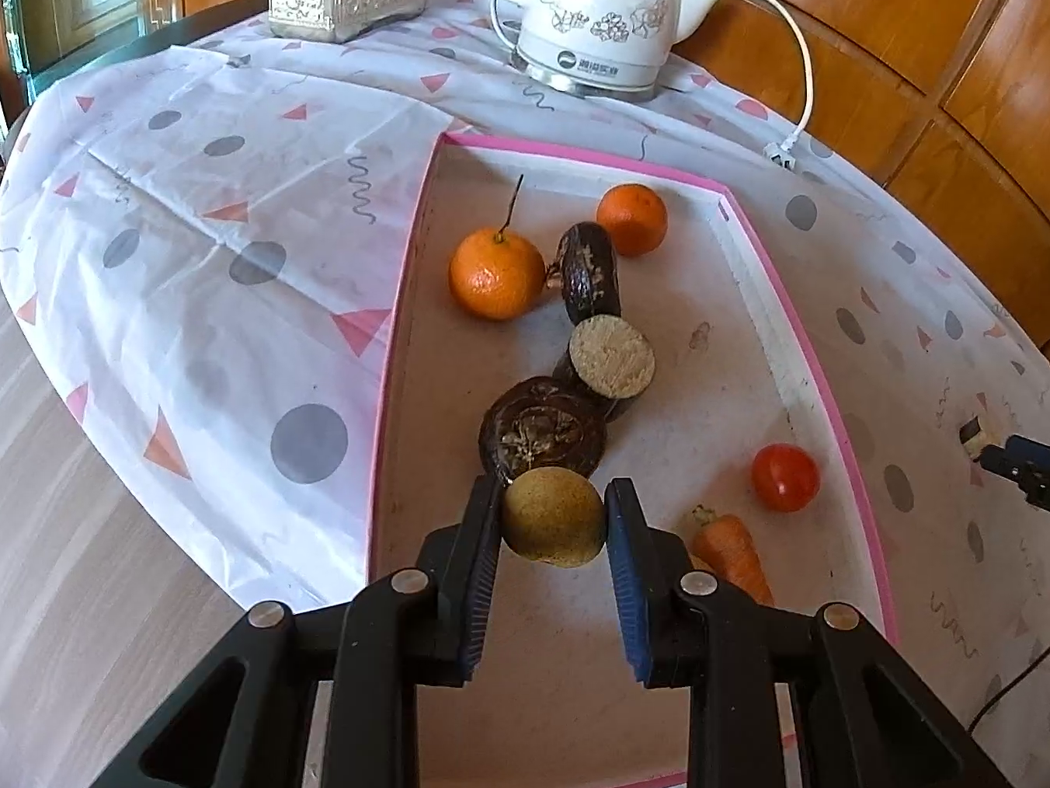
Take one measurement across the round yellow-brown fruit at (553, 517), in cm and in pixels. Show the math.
Physical span ~ 2.4 cm
Edges: (553, 467), (553, 565)
Apparent span = 565 - 467 = 98 px
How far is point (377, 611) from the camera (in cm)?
6.5
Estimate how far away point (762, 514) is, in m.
0.184
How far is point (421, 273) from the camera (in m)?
0.215
